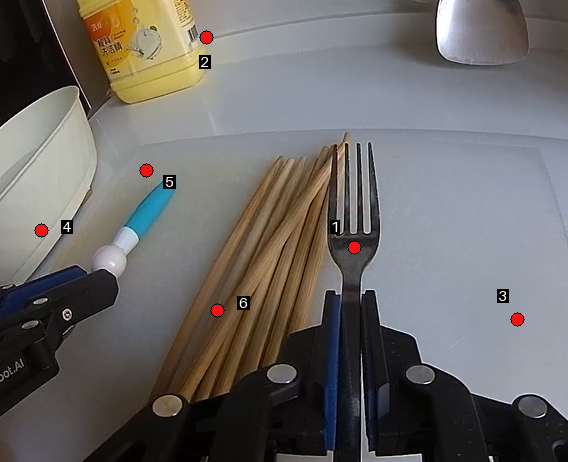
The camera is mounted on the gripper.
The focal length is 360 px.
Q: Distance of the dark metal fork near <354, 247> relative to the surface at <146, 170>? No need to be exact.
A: 21 centimeters
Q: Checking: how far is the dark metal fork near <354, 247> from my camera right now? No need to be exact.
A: 14 centimeters
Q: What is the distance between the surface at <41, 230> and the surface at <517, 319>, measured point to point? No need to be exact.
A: 32 centimeters
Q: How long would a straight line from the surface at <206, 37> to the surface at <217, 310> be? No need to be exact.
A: 40 centimeters
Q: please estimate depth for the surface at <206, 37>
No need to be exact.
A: 43 centimeters
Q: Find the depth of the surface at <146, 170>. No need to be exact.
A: 28 centimeters
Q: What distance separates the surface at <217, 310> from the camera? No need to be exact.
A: 17 centimeters
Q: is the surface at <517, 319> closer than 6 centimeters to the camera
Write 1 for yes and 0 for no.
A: 0
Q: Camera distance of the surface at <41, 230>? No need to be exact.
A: 25 centimeters
